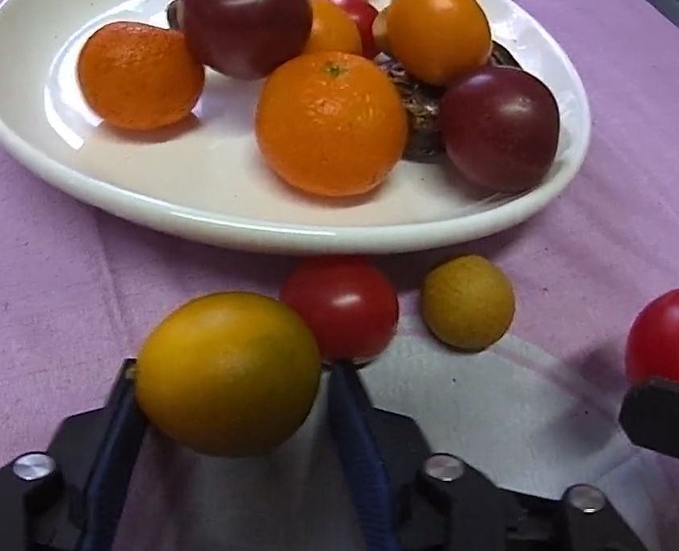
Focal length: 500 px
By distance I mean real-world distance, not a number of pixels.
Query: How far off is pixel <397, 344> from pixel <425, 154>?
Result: Roughly 6.9 cm
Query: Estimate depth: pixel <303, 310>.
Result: Roughly 11.5 cm
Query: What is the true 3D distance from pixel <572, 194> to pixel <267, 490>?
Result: Roughly 16.1 cm
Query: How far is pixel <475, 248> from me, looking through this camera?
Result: Roughly 16.1 cm
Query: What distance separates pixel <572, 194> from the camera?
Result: Roughly 18.8 cm
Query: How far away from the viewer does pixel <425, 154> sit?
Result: Roughly 16.8 cm
